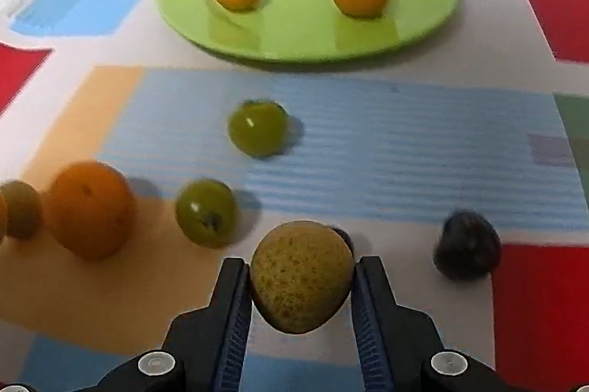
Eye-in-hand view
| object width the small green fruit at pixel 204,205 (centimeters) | 2.6 |
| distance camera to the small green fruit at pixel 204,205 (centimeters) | 19.1 |
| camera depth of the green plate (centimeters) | 32.0 |
